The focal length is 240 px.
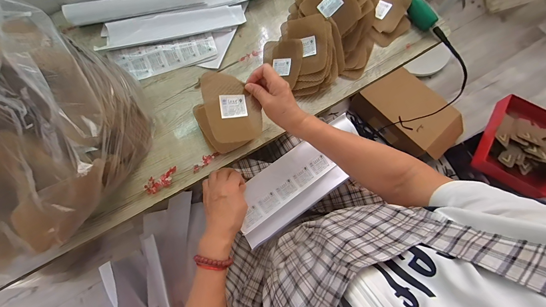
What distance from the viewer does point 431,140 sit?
101.1cm

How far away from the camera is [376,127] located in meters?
1.073

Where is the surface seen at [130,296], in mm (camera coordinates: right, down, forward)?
(-504, 503, 837)

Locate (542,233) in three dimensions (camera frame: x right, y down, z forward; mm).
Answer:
(215, 64, 190)

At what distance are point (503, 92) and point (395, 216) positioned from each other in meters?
1.309

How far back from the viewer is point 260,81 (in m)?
0.429

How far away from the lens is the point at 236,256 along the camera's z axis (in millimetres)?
489

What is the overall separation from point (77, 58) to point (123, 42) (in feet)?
0.929

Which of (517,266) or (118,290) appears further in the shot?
(118,290)

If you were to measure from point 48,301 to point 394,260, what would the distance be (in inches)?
51.51

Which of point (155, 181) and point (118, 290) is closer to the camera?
point (155, 181)

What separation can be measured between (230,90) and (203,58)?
0.724 feet

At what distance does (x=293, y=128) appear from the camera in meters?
0.414

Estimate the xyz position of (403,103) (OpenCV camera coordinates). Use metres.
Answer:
(0.612, -0.235, 1.113)

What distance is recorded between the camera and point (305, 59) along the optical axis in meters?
0.539

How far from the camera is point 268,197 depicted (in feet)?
1.585

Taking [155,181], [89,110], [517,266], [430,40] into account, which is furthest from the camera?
[430,40]

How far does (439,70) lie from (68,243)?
1.511 metres

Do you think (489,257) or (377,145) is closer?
(489,257)

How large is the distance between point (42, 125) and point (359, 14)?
0.594m

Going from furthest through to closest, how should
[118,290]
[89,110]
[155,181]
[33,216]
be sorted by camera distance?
[118,290], [155,181], [89,110], [33,216]

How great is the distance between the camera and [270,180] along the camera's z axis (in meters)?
0.490

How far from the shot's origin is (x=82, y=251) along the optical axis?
2.931 ft
